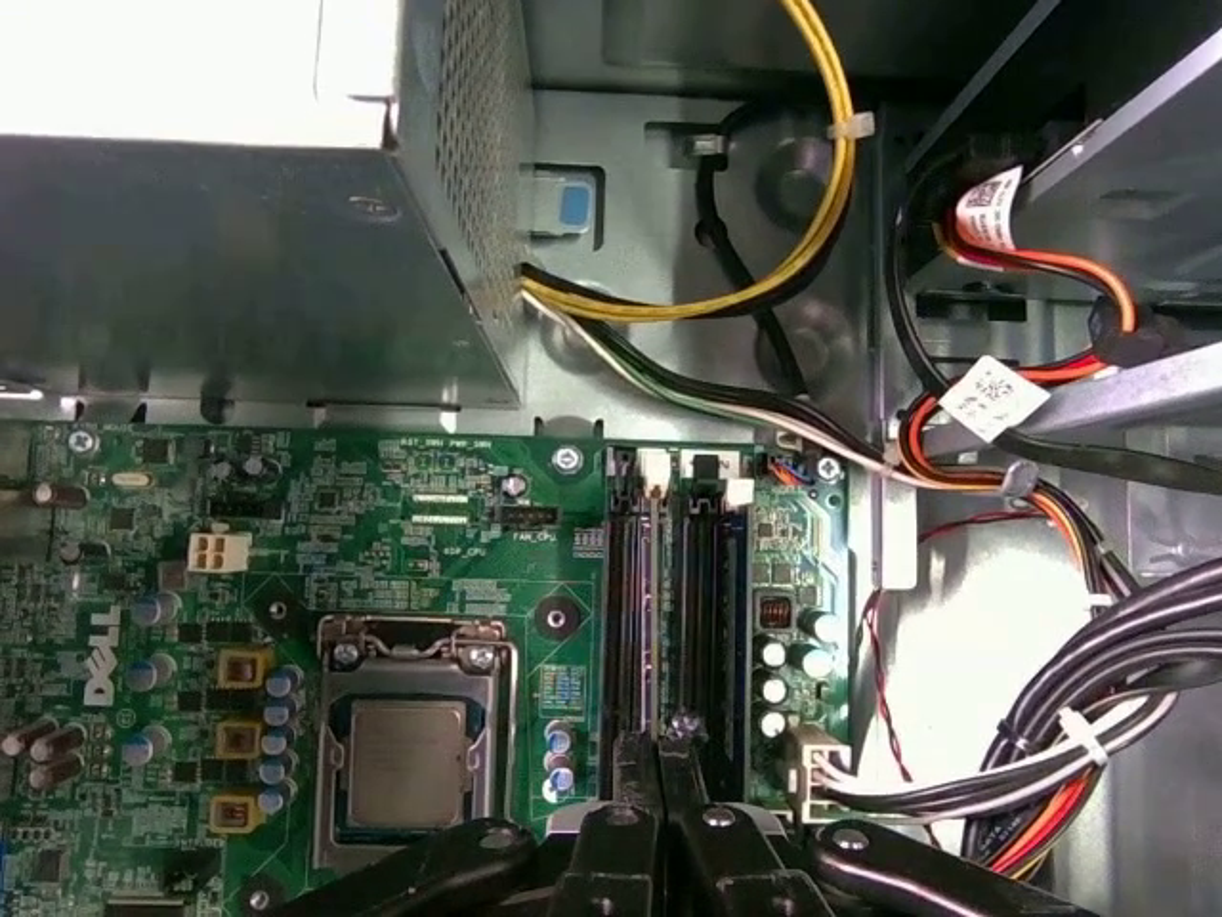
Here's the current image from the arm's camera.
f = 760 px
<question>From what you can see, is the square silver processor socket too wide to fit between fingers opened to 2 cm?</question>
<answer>Yes.</answer>
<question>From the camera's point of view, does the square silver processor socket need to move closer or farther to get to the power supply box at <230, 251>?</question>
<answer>closer</answer>
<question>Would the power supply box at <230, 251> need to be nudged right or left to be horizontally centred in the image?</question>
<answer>right</answer>
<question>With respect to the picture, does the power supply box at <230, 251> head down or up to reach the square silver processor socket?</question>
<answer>down</answer>
